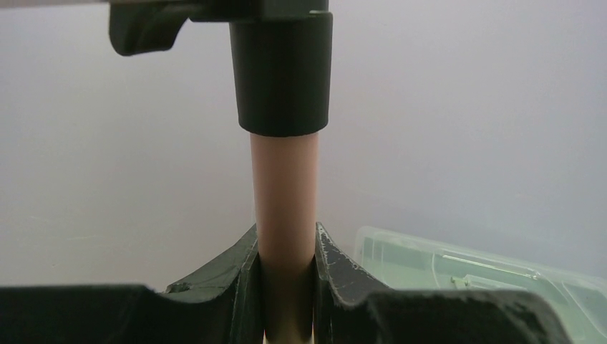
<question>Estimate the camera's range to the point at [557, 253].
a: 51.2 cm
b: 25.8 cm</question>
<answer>a</answer>
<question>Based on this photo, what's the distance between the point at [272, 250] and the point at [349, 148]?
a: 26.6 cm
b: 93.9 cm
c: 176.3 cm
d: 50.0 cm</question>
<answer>d</answer>
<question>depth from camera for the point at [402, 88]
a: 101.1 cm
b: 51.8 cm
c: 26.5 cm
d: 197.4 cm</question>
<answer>b</answer>
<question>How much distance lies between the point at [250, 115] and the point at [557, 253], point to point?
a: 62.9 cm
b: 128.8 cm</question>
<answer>a</answer>
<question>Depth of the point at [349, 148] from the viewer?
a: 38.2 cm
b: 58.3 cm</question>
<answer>b</answer>
